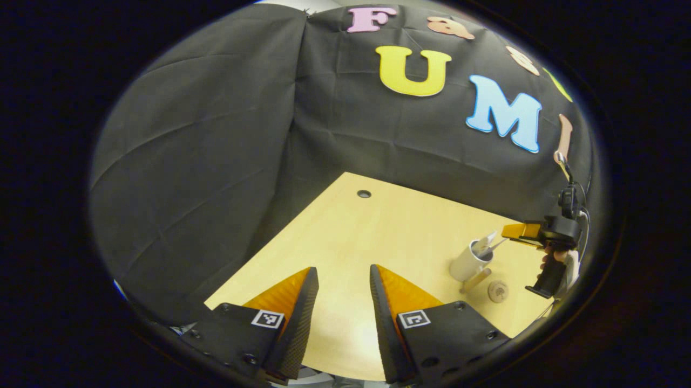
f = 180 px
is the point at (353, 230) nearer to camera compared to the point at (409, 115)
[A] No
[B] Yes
B
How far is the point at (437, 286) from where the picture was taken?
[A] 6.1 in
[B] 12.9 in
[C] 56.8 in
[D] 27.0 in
B
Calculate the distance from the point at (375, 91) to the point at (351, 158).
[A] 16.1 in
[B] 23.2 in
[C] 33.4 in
A
